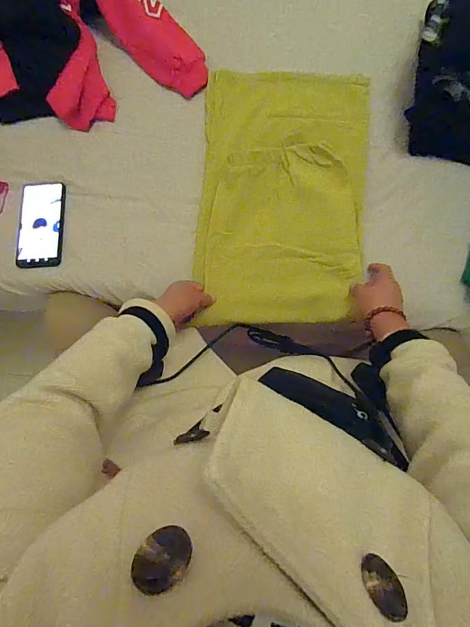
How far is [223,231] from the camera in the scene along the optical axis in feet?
2.083

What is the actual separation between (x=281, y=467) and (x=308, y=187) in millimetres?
546

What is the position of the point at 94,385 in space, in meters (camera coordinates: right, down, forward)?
(-0.138, 0.070, 0.364)

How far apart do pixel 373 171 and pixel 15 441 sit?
66.5cm

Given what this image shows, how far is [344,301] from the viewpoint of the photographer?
62.2cm

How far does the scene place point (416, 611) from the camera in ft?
0.560

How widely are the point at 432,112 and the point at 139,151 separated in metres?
0.515

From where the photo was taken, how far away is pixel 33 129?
2.279 feet

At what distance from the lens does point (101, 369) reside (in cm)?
37.6

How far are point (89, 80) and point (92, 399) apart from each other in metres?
0.605

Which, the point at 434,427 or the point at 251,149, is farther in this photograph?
the point at 251,149

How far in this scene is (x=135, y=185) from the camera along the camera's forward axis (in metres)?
0.677

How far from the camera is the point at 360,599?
0.163 m

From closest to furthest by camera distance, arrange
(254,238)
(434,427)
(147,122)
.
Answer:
(434,427) < (254,238) < (147,122)

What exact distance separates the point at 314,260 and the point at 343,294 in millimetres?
75

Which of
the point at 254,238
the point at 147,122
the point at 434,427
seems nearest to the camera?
the point at 434,427

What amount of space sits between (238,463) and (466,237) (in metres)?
0.636

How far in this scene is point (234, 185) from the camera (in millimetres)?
646

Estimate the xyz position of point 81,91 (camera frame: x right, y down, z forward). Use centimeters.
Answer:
(-27.5, -39.8, 66.1)

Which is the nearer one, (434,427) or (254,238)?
(434,427)

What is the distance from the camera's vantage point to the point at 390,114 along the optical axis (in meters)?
0.689

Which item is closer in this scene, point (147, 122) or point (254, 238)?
point (254, 238)

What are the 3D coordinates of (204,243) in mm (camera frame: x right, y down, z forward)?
(-54, -121, 640)
